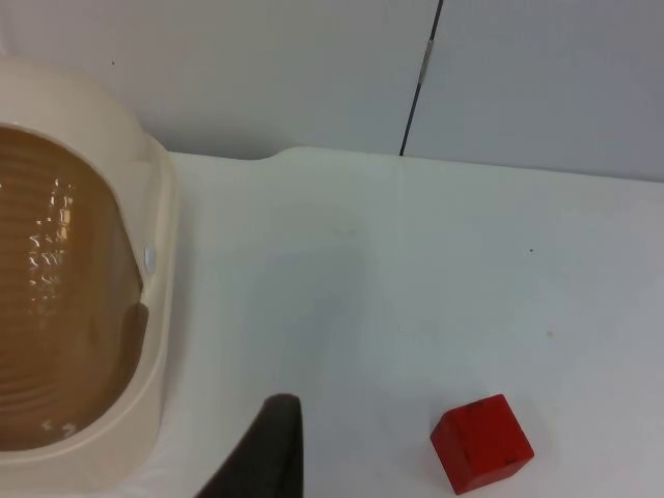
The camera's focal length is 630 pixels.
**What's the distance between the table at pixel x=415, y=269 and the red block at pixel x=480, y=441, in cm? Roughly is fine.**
roughly 20 cm

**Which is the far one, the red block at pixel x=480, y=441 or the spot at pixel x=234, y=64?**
the spot at pixel x=234, y=64

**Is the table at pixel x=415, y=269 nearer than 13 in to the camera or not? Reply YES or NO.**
NO

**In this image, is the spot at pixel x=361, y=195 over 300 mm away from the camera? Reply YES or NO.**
YES

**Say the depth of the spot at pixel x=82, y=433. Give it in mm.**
roughly 346 mm

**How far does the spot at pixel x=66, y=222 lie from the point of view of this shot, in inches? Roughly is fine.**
roughly 13 in

